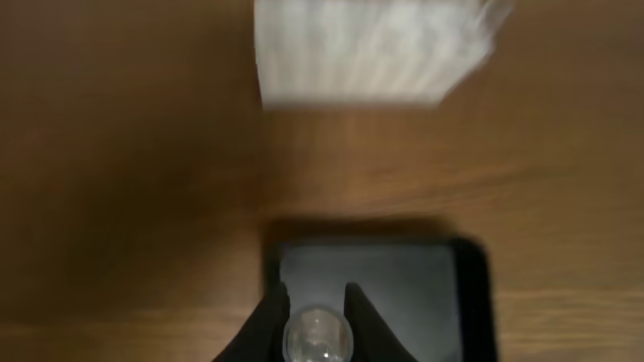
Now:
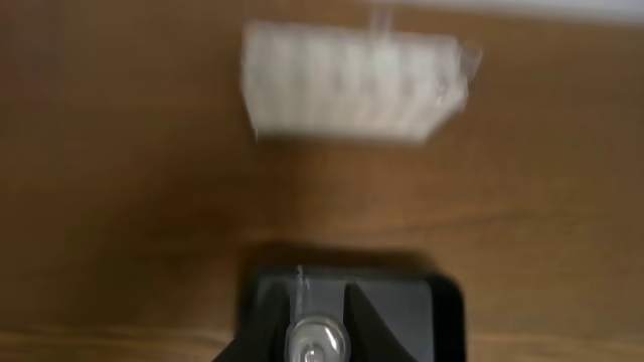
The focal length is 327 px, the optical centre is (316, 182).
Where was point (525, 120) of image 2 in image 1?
[540, 78]
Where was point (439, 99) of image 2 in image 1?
[460, 56]
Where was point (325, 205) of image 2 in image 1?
[341, 175]
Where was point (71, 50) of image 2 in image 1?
[59, 21]
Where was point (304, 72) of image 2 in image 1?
[320, 34]
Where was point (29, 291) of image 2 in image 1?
[46, 276]
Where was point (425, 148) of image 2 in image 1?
[439, 111]
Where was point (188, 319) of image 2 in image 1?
[211, 296]
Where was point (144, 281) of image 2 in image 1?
[163, 260]
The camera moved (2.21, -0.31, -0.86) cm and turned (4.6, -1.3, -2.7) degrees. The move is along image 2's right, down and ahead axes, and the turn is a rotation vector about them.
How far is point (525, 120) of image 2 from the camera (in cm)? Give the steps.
Match in image 1: (540, 78)
Lens distortion: small
Corrected for the turn = (540, 78) rotated by (-4.6, 1.3, 2.7) degrees = (550, 116)
Shift in x = 550 - 525 = 25 px
Pixels from centre = 550 - 316 = 234 px
Depth = (focal length · move right - pixels from centre · move ahead) / shift = (327 · 2.21 - 234 · (-0.86)) / 25 = (722.67 - (-201.24)) / 25 = 923.91 / 25 = 37.0 cm
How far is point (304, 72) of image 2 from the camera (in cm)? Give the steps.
Match in image 1: (320, 34)
Lens distortion: small
Corrected for the turn = (320, 34) rotated by (-4.6, 1.3, 2.7) degrees = (333, 65)
Shift in x = 333 - 304 = 29 px
Pixels from centre = 333 - 316 = 17 px
Depth = (focal length · move right - pixels from centre · move ahead) / shift = (327 · 2.21 - 17 · (-0.86)) / 29 = (722.67 - (-14.62)) / 29 = 737.29 / 29 = 25.4 cm
